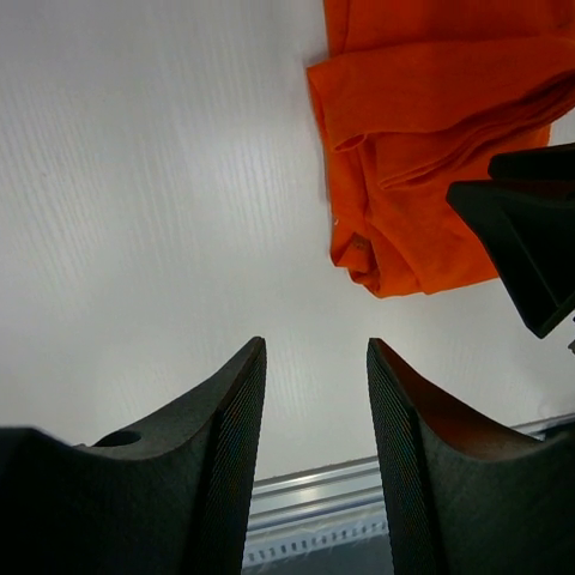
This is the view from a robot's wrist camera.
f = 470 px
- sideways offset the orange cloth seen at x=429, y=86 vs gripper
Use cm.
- 5.7 centimetres right.
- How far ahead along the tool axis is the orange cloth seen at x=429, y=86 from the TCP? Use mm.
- About 147 millimetres.
